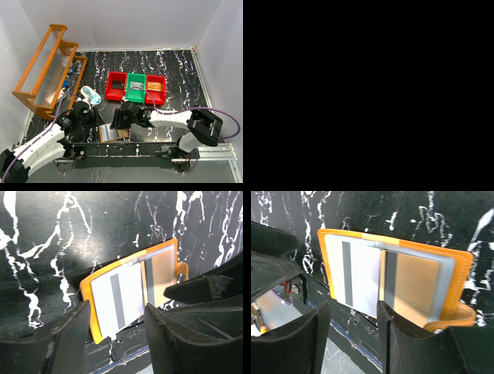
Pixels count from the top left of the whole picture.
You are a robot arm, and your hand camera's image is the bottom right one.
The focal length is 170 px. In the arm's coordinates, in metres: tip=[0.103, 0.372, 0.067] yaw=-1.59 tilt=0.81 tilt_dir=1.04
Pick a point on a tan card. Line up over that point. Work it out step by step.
Tan card: at (416, 286)
Going straight down, the gripper lands at: (379, 287)
Offset right in the picture ≈ 0.040 m
Offset up in the picture ≈ 0.015 m
Picture right, in the arm's axes = (cos(yaw), sin(yaw)) = (cos(-1.59), sin(-1.59)) = (-0.019, -1.000)
Picture up, in the arm's axes = (-sin(yaw), cos(yaw)) = (1.000, -0.019)
Move = offset right × picture right + offset up × picture up = 0.040 × (-0.019, -1.000) + 0.015 × (1.000, -0.019) = (0.014, -0.040) m
New position = tip + move = (0.103, 0.372) + (0.014, -0.040) = (0.117, 0.332) m
Distance to move = √(0.014² + (-0.040)²) = 0.042 m
Lined up before the move (within 0.02 m)? 0.042 ≥ 0.02, so no
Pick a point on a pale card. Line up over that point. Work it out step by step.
Pale card: at (355, 275)
Going straight down, the gripper lands at: (379, 287)
Offset right in the picture ≈ -0.031 m
Offset up in the picture ≈ 0.004 m
Picture right, in the arm's axes = (cos(yaw), sin(yaw)) = (cos(-1.59), sin(-1.59)) = (-0.019, -1.000)
Picture up, in the arm's axes = (-sin(yaw), cos(yaw)) = (1.000, -0.019)
Move = offset right × picture right + offset up × picture up = -0.031 × (-0.019, -1.000) + 0.004 × (1.000, -0.019) = (0.005, 0.031) m
New position = tip + move = (0.103, 0.372) + (0.005, 0.031) = (0.108, 0.403) m
Distance to move = √(0.005² + 0.031²) = 0.031 m
Lined up before the move (within 0.02 m)? 0.031 ≥ 0.02, so no
